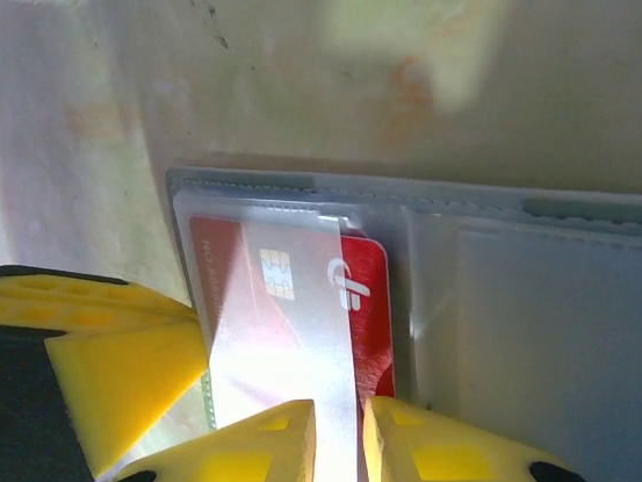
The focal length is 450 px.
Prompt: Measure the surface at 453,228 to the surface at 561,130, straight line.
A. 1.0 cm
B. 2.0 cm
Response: B. 2.0 cm

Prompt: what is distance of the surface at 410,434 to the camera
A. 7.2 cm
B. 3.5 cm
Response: A. 7.2 cm

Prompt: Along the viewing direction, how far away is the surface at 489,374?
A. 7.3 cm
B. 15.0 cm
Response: A. 7.3 cm

